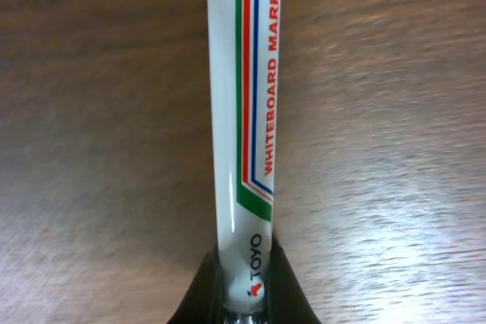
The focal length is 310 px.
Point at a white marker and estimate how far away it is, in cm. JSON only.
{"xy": [244, 2], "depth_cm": 6.0}
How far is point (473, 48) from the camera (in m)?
0.079
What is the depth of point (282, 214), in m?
0.094
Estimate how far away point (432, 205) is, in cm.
9.3
